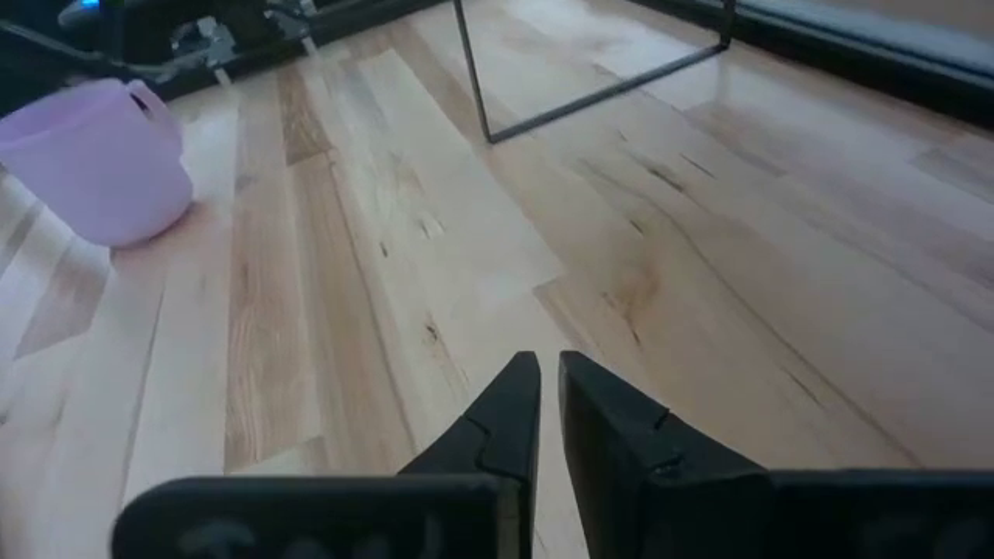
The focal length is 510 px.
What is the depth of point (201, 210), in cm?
38.1
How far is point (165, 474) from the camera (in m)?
0.21
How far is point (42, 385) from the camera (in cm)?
27.4
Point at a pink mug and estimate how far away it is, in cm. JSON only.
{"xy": [90, 154], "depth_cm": 31.3}
